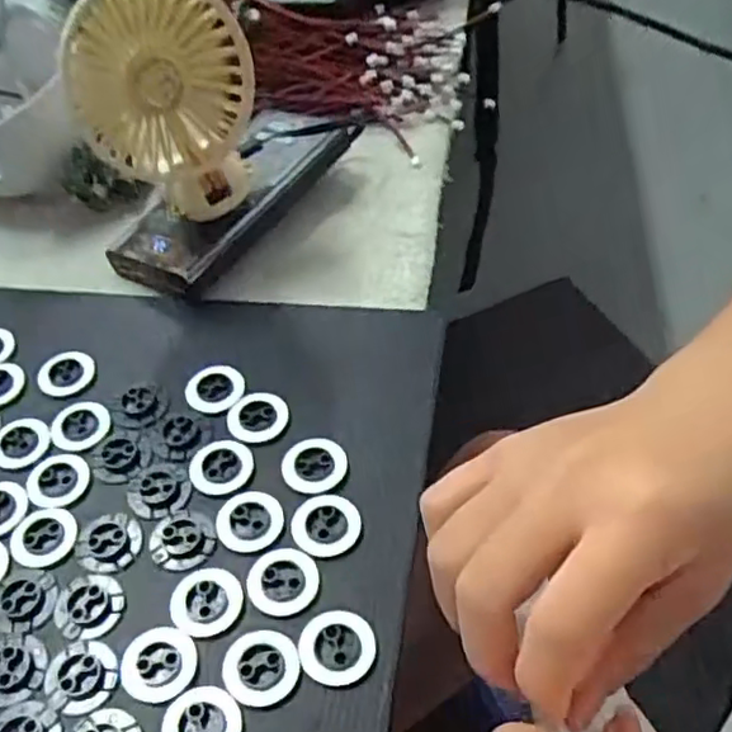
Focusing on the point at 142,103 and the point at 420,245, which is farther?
the point at 420,245

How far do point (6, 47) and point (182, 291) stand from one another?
0.211 m

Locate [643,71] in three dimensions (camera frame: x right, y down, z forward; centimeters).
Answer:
(41.8, -43.9, 123.0)

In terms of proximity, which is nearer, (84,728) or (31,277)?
(84,728)

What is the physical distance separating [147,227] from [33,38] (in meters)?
0.148

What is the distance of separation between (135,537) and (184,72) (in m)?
0.218

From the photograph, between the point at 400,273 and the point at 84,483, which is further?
the point at 400,273

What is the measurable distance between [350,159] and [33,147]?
18.9 cm

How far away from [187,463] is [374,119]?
0.957ft

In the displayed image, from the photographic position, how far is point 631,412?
237 millimetres

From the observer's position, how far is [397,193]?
1.566 feet

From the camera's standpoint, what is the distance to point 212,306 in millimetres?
410

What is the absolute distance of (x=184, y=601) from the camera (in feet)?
0.937

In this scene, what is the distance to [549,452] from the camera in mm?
226

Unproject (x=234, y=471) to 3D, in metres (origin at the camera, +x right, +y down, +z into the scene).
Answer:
(-0.059, 0.047, 0.329)

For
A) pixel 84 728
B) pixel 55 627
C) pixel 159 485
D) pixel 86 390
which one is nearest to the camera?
pixel 84 728

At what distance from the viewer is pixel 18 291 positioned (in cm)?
42.0

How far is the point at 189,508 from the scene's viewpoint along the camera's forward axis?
31.8cm

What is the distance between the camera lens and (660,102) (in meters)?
1.309

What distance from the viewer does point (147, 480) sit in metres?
0.328

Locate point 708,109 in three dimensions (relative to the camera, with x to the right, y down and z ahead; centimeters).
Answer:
(57.7, -42.6, 137.1)

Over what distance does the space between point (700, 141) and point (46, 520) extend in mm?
1406

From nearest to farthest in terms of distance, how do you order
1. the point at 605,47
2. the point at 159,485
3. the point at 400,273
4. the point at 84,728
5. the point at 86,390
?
the point at 84,728 → the point at 159,485 → the point at 86,390 → the point at 400,273 → the point at 605,47
